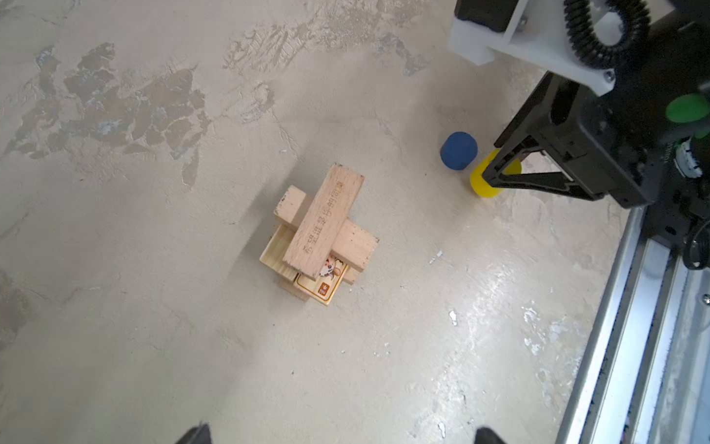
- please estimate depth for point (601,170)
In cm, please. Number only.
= 17.9
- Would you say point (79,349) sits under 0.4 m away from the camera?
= Yep
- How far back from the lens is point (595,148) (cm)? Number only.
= 17.2
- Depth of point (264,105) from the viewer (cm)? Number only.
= 31.9
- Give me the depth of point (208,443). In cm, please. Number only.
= 8.7
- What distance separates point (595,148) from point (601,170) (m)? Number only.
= 0.015
